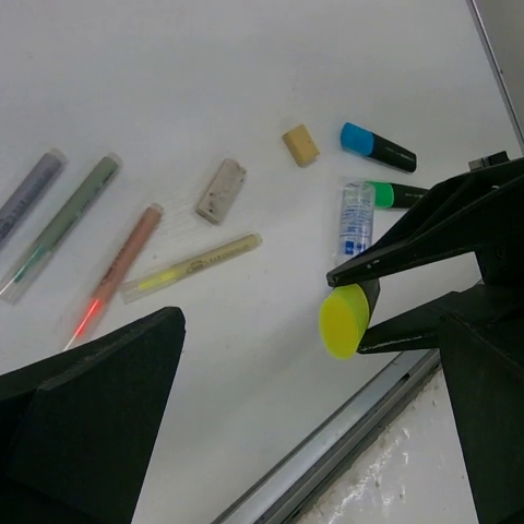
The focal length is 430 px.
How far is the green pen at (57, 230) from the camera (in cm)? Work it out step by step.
Actual span ≈ 11.5 cm
Opposite edges: (2, 298), (116, 160)
Apparent span = √((116 − 2)² + (298 − 160)²) = 179 px
Depth = focal length × actual span ÷ apparent span = 430 × 11.5 ÷ 179 = 27.6 cm
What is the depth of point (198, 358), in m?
0.322
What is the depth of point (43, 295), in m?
0.268
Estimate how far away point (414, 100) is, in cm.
51.9
